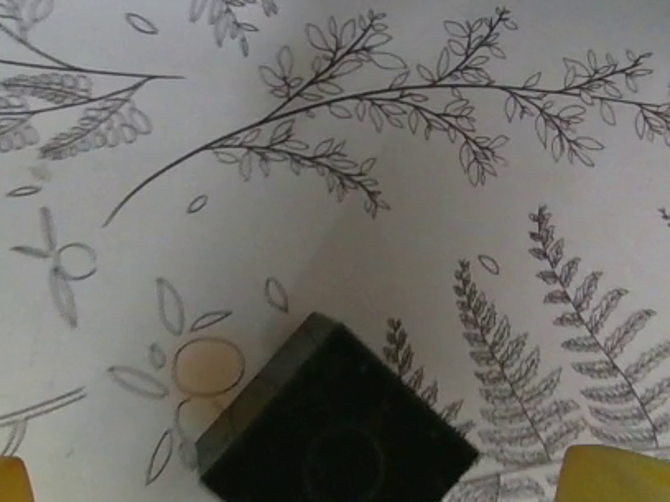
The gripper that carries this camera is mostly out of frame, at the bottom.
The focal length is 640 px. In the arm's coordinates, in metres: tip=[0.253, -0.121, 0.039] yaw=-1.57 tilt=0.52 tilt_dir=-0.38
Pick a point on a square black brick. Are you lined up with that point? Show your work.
Square black brick: pixel (326, 453)
Going straight down, the gripper lands at: (290, 478)
Error right in the image: about 0.006 m
Error up in the image: about 0.003 m
Image right, in the arm's axes = (cos(yaw), sin(yaw)) = (cos(-1.57), sin(-1.57)) = (0.001, -1.000)
Image up, in the arm's axes = (-sin(yaw), cos(yaw)) = (1.000, 0.001)
Move = error right * image right + error up * image up = 0.006 * (0.001, -1.000) + 0.003 * (1.000, 0.001) = (0.003, -0.006) m
New position = tip + move = (0.253, -0.121) + (0.003, -0.006) = (0.256, -0.127) m
Length of the move = sqrt(0.003^2 + (-0.006)^2) = 0.007 m
Lined up (within 0.02 m)? 0.007 < 0.02, so yes
